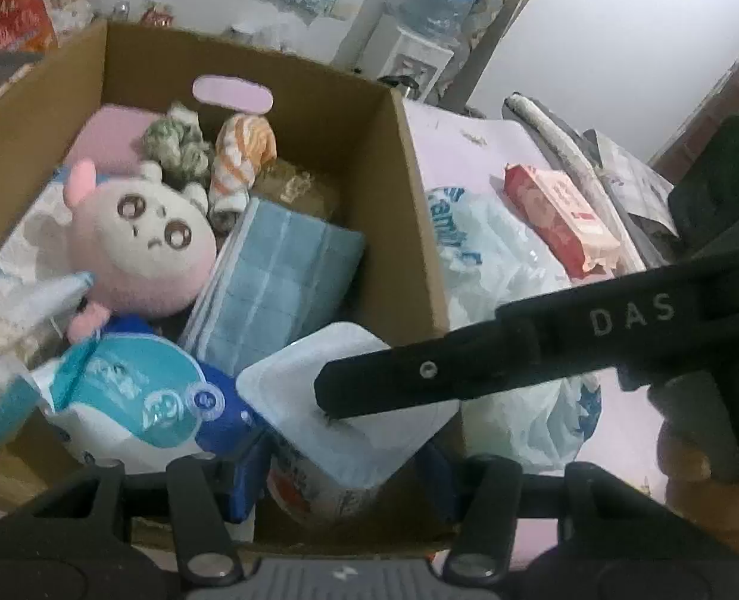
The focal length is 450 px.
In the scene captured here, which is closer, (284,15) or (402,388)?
(402,388)

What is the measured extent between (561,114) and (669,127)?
0.926m

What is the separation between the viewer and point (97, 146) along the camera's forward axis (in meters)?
0.313

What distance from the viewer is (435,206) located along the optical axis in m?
0.353

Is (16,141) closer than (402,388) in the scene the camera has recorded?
No

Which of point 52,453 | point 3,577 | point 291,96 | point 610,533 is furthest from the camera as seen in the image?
point 291,96

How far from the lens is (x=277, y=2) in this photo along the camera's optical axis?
152.1 centimetres

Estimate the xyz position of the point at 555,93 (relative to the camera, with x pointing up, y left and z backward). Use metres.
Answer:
(1.105, -0.989, -2.047)

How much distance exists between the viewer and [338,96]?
386 millimetres

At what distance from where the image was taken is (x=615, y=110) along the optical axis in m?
2.170

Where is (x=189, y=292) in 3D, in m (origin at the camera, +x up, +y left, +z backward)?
(0.006, 0.109, -0.257)

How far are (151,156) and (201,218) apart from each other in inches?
4.22

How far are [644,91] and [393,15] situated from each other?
5.211 ft

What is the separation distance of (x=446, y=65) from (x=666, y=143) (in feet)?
5.883

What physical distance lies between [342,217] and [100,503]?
342 mm

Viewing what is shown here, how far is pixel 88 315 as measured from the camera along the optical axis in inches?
8.65

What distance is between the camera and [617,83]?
2.015 meters

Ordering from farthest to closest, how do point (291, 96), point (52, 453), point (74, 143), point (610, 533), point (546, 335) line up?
1. point (291, 96)
2. point (74, 143)
3. point (52, 453)
4. point (546, 335)
5. point (610, 533)

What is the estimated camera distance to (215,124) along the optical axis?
38.8 cm

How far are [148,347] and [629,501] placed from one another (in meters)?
0.224

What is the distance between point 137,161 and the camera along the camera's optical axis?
12.41 inches

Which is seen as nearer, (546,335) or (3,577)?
(3,577)

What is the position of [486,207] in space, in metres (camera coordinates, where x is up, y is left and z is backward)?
(0.078, -0.098, -0.362)
